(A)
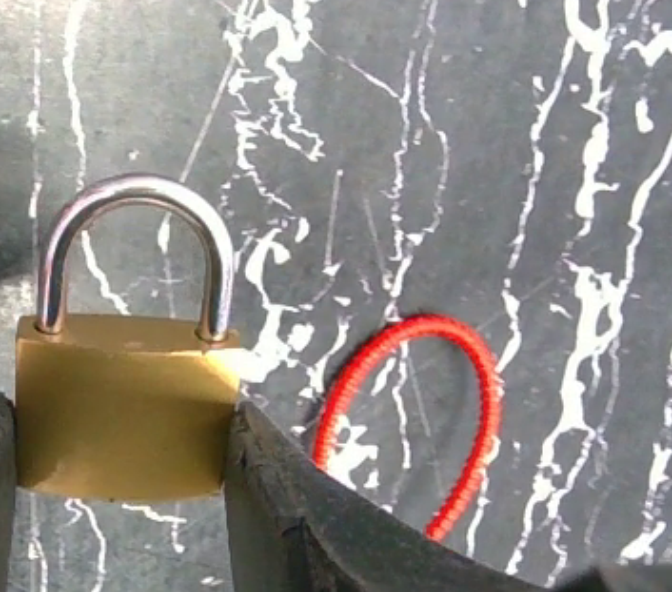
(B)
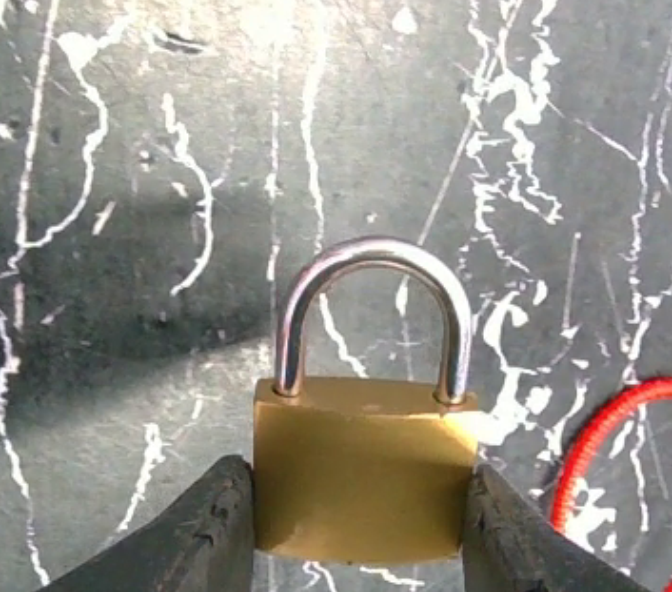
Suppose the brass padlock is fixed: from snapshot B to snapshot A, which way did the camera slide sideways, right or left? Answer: right
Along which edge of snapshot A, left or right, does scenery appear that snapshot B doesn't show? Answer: right
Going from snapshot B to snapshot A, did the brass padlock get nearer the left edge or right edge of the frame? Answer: left edge
